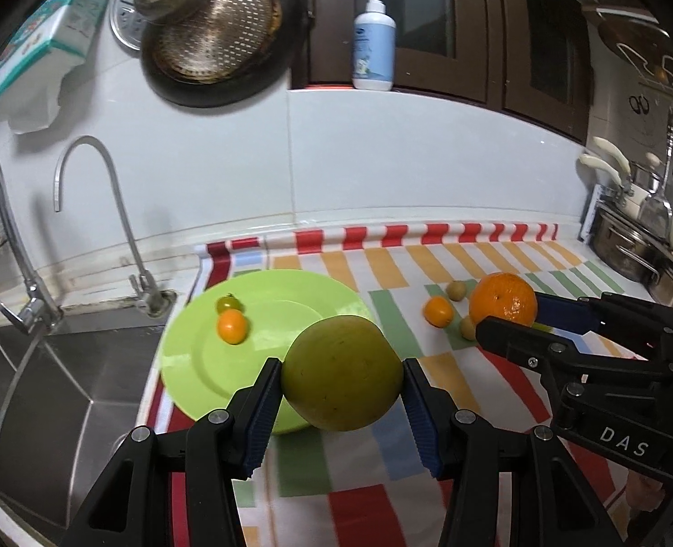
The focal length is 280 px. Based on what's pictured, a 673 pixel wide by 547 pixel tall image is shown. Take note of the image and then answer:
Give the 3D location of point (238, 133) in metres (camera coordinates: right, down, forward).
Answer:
(-0.135, -0.195, 0.333)

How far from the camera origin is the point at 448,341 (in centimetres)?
27.2

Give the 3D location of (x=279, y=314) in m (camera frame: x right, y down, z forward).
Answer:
(-0.064, 0.046, 0.305)

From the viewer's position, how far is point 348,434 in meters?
0.19

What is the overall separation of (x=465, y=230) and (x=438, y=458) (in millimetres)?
456

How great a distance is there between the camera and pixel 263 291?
1.092 ft

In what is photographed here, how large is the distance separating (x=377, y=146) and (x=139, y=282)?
39.1 cm

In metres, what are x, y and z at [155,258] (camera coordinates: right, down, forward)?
(-0.298, -0.030, 0.387)

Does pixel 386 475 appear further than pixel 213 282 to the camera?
No

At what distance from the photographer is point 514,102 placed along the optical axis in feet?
1.34

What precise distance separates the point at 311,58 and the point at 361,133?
161 mm

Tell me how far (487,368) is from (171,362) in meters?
0.31

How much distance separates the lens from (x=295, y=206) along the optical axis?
41.0cm

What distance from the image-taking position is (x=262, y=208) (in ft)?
1.32

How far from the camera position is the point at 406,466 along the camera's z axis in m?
0.16

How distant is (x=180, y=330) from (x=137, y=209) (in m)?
0.24

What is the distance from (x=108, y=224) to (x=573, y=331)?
58.6 cm

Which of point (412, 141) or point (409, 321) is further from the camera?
point (412, 141)

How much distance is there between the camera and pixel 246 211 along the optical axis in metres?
0.40

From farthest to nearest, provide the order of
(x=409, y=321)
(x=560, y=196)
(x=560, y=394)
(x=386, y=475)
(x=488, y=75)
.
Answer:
(x=560, y=196) > (x=488, y=75) > (x=409, y=321) > (x=386, y=475) > (x=560, y=394)

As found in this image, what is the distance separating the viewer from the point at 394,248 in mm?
443

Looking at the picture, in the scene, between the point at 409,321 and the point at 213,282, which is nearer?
the point at 409,321

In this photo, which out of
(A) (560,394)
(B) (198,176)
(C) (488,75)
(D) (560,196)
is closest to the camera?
(A) (560,394)
